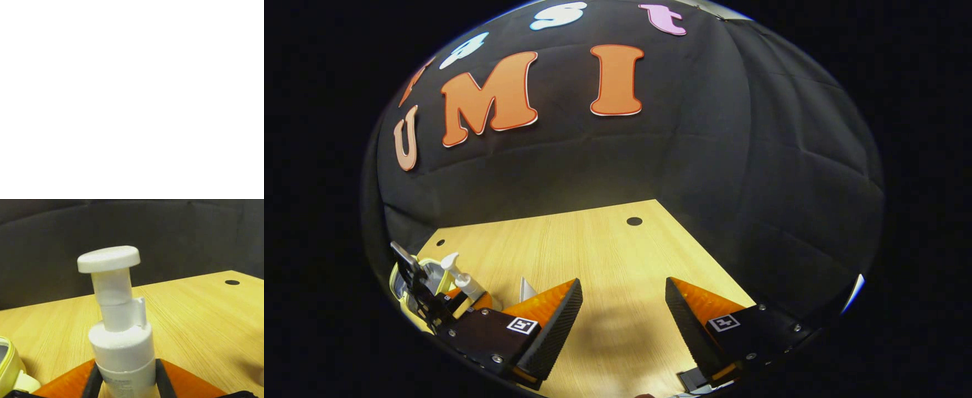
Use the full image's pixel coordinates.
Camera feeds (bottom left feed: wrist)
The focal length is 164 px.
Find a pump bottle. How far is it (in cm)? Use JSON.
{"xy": [122, 337], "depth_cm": 9.8}
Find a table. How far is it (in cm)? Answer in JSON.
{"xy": [201, 321], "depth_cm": 30.9}
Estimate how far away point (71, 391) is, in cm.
8.7
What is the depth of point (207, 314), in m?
0.332
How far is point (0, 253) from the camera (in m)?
0.402
